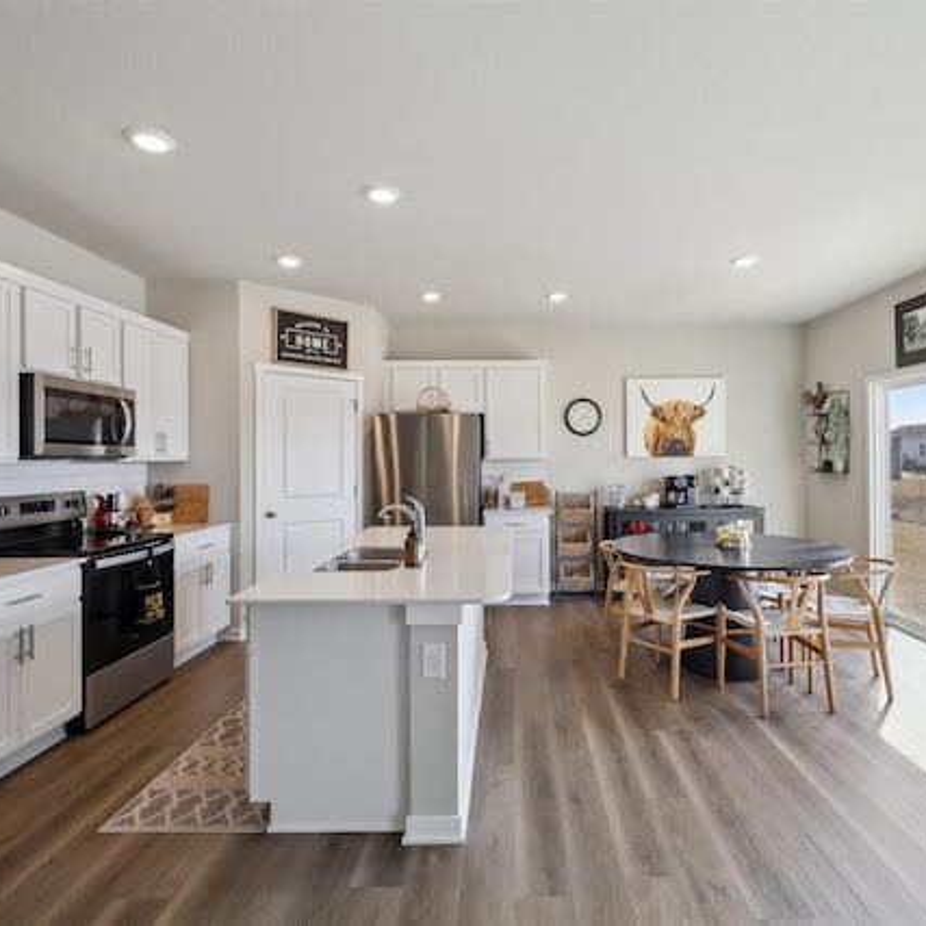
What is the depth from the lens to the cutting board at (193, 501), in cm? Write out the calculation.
Opposite edges: (190, 483), (190, 525)
Real size across the line of sight ≈ 31.3 cm
Apparent size = 525 - 483 = 42 px
Focal length ≈ 560 px
Depth = focal length · real size / apparent size = 560 · 31.3 / 42 = 417.3 cm
